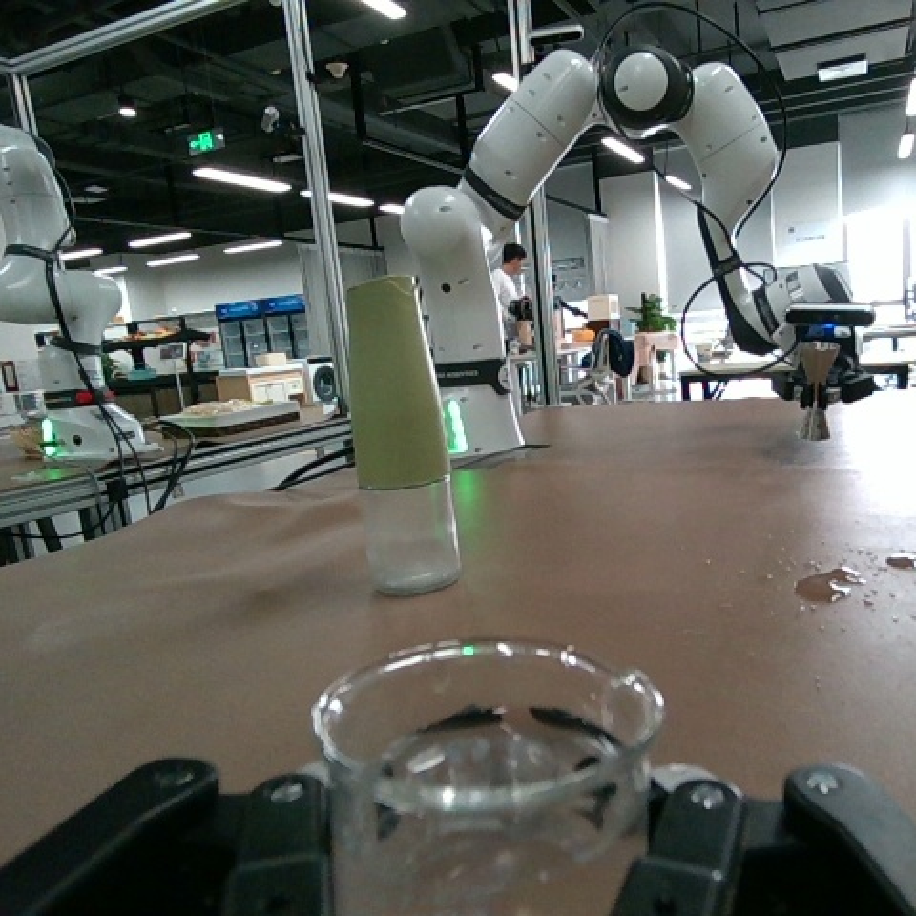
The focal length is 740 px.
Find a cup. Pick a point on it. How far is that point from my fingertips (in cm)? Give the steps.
Where the fingertips would meet: at (521, 730), depth ≈ 16.4 cm
Cup: at (523, 791), depth ≈ 12.2 cm
Ahead = object depth - fingertip depth = 12.2 - 16.4 = -4.2 cm
Right of the fingertips ≈ 0.3 cm
Down from the fingertips ≈ -0.5 cm
Straight-line distance = √(ahead² + right² + down²) = √((-4.2)² + 0.3² + (-0.5)²) = 4.2 cm
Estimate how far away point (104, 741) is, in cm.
37.5
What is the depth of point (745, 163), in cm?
98.0
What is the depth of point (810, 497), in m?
0.744
